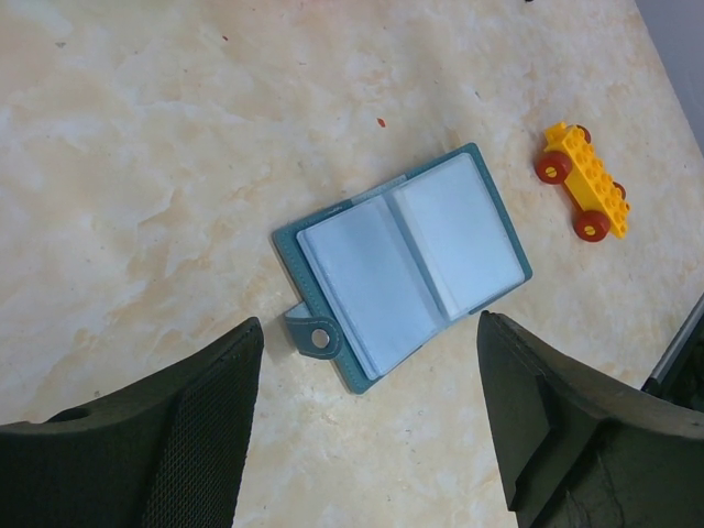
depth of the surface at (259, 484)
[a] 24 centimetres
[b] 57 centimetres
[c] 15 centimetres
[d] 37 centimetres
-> a
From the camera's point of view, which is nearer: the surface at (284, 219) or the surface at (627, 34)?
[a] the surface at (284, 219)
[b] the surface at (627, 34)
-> a
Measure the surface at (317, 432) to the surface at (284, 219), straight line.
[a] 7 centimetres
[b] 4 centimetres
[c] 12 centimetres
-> c
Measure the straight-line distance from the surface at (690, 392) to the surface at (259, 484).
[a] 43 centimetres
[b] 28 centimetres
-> a
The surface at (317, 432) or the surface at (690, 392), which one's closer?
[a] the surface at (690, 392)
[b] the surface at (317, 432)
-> b
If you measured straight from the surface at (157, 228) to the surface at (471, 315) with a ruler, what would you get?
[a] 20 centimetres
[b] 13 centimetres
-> a
